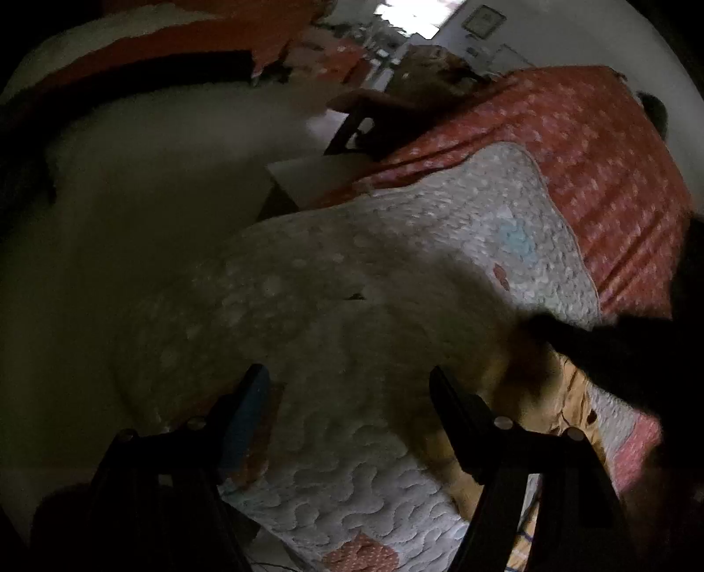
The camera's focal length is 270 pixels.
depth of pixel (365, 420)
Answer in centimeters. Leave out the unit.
14.9
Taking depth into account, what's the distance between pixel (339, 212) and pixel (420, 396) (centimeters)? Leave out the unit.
17.7
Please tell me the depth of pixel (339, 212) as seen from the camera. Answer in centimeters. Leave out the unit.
24.8
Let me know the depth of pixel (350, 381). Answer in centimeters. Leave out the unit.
15.7
